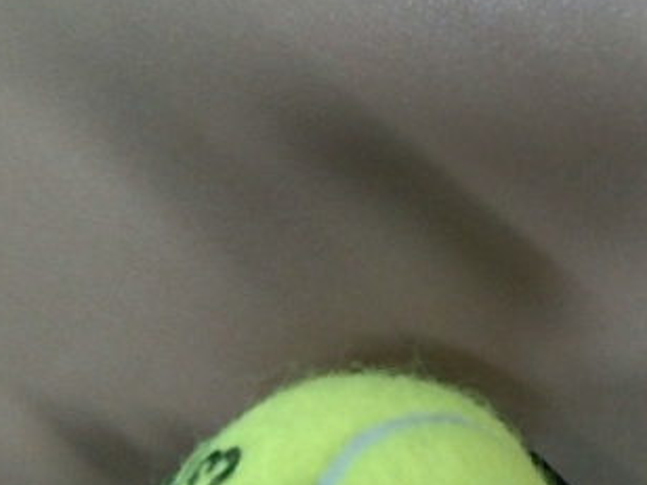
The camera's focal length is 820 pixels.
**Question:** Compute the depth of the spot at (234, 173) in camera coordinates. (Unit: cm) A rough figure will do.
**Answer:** It's about 15 cm away.

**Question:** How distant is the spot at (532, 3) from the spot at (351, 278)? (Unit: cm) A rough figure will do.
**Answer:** My estimate is 6 cm.

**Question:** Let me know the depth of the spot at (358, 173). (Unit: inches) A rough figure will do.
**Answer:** About 6 in.

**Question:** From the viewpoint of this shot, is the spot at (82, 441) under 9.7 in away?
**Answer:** Yes

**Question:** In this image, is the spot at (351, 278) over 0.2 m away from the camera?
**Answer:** No

